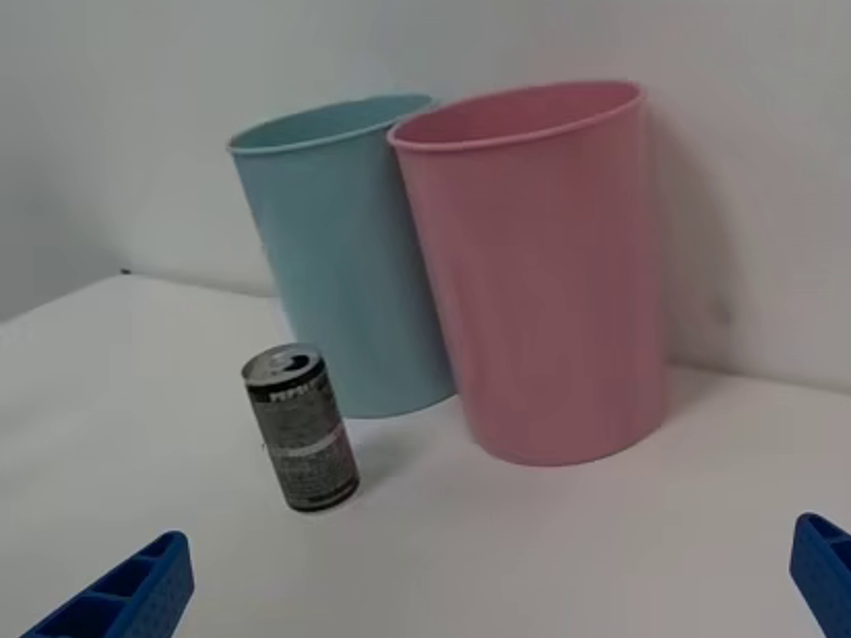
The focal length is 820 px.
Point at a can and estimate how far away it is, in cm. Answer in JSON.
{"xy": [300, 430], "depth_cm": 51.4}
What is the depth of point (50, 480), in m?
0.644
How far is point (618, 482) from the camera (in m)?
0.511
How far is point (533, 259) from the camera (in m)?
0.471
